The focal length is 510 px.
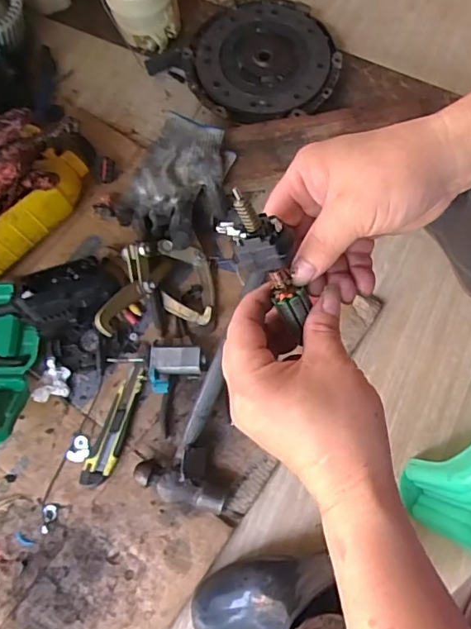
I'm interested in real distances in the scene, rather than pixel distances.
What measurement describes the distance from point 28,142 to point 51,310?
0.736 ft

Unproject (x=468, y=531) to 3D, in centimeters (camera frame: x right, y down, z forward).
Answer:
(23.6, 22.0, 49.4)

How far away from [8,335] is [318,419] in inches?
24.07

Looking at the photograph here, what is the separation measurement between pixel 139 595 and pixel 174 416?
21.9 centimetres

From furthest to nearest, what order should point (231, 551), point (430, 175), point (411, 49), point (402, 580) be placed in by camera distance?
point (411, 49) > point (231, 551) > point (430, 175) > point (402, 580)

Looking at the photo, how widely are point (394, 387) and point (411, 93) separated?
19.31 inches

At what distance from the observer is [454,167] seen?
0.27 m

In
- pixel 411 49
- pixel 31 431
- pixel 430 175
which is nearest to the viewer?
pixel 430 175

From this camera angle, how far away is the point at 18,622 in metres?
0.69

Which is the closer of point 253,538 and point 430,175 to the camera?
point 430,175

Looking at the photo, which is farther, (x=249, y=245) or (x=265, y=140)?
(x=265, y=140)

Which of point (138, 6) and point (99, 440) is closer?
point (99, 440)

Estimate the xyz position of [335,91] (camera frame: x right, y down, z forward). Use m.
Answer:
(0.172, -0.383, 0.836)

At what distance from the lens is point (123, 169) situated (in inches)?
32.21

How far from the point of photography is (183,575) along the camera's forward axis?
26.13 inches

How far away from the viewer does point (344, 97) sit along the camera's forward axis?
0.83 metres

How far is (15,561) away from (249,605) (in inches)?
12.08

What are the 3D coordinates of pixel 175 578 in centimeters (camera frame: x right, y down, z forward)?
(-7.1, 33.0, 66.5)

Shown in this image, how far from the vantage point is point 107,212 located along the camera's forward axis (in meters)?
0.79

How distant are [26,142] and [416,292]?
1.873 feet

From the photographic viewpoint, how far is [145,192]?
0.74 metres

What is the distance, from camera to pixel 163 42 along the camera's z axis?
0.87 metres

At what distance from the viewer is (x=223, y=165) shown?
72.4 cm
